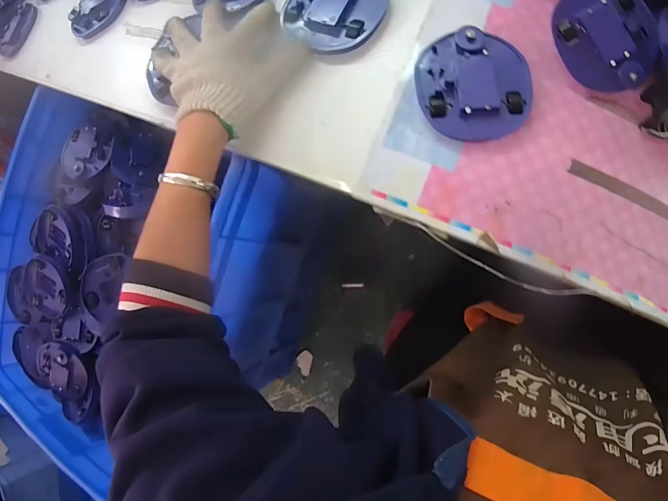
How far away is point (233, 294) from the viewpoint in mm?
510

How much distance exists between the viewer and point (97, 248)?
0.563 meters

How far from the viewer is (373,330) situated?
106.7cm

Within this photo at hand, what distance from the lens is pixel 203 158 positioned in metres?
0.336

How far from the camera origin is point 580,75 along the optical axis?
299mm

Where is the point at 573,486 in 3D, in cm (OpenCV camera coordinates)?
(14.9, 15.5, 19.5)

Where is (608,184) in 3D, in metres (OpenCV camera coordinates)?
(0.251, -0.061, 0.308)

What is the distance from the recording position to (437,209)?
348mm

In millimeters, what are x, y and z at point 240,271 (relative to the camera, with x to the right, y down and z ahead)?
(-121, 27, 516)

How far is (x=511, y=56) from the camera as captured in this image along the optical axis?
31.4 cm

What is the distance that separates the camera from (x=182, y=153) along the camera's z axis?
336 mm

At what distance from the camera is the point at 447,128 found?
0.339 metres
